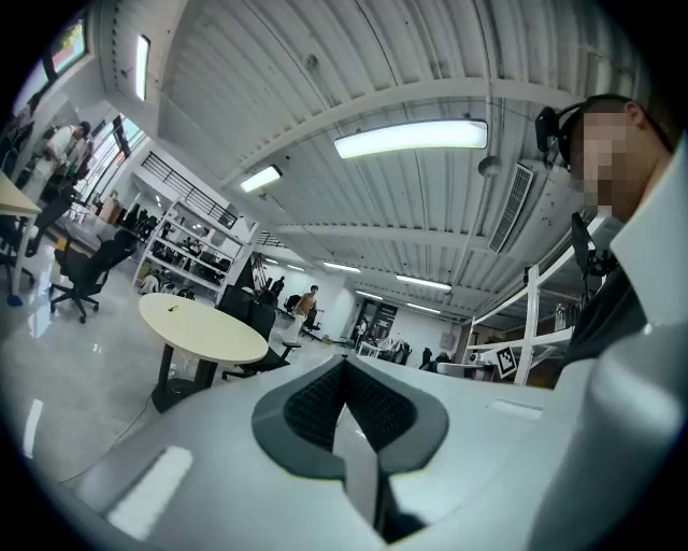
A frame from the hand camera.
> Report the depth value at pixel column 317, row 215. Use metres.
Pixel column 317, row 215 sits about 3.28 meters away.
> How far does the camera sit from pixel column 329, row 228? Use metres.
That's 3.36 meters.
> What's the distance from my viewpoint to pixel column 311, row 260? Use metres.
The depth is 5.53 meters.
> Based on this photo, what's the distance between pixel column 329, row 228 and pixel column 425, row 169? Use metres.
It comes to 2.25 meters.
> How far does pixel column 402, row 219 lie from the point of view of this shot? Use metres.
About 2.37 meters from the camera.
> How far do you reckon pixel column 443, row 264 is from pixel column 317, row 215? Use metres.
Just about 2.79 meters.
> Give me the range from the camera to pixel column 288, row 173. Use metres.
About 2.33 meters.
